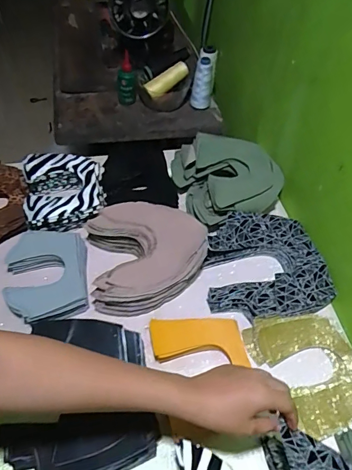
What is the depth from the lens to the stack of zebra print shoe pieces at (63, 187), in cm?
72.7
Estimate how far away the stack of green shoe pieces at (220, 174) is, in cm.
74.1
